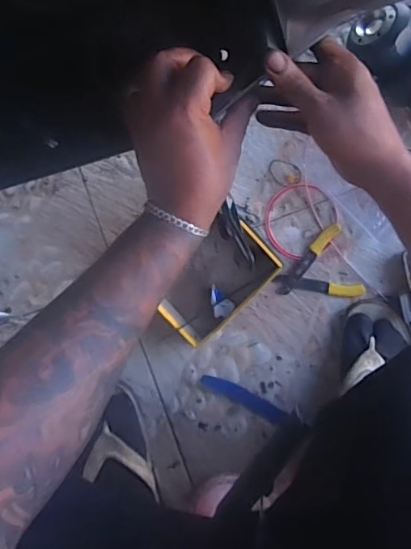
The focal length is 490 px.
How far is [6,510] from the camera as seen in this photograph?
13.47 inches

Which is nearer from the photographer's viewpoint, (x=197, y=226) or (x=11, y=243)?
(x=197, y=226)

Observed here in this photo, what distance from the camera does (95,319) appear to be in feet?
1.18

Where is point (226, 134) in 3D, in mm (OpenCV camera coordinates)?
(17, -112, 382)

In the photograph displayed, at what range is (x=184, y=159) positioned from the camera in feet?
1.16

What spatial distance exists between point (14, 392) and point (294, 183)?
459mm

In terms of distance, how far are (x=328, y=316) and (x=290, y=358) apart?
7.9cm

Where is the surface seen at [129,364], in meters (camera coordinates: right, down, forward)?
(-0.095, 0.116, 0.743)

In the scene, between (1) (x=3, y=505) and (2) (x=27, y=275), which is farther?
(2) (x=27, y=275)

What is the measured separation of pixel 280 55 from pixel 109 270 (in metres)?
0.20

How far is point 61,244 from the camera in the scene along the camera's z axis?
2.514ft

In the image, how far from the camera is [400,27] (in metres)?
0.52

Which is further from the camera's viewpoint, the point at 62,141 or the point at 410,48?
the point at 410,48

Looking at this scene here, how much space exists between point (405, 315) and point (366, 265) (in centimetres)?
8.7

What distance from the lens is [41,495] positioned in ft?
1.15

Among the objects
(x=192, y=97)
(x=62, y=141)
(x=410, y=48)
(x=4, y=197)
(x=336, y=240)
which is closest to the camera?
(x=192, y=97)

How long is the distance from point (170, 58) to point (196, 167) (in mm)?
82

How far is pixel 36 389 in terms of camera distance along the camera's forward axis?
1.132 feet

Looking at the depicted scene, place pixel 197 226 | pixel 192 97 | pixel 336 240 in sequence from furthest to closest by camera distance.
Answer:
pixel 336 240 > pixel 197 226 > pixel 192 97

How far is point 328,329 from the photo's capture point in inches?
27.33

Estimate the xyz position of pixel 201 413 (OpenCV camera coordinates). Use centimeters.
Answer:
(0.3, 18.5, 74.0)

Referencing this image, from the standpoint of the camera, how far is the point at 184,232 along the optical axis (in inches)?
14.60

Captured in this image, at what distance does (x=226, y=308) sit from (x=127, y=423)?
7.78 inches
